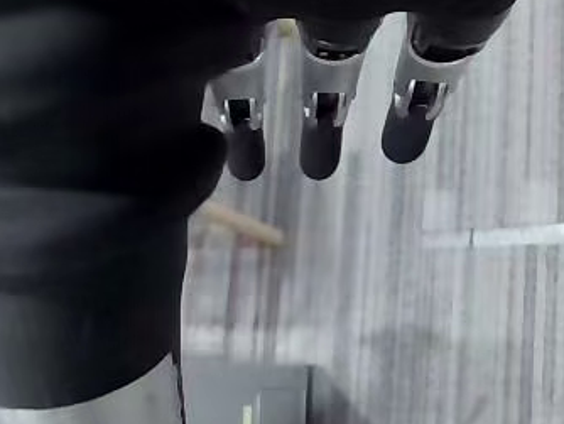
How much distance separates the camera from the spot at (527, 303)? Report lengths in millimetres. 574
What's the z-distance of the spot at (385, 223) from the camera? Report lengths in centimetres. 70.2
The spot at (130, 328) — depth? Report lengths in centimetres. 6.2
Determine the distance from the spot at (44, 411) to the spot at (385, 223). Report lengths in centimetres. 66.5
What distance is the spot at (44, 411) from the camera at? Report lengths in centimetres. 6.0
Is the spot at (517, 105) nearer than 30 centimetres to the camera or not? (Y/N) N.
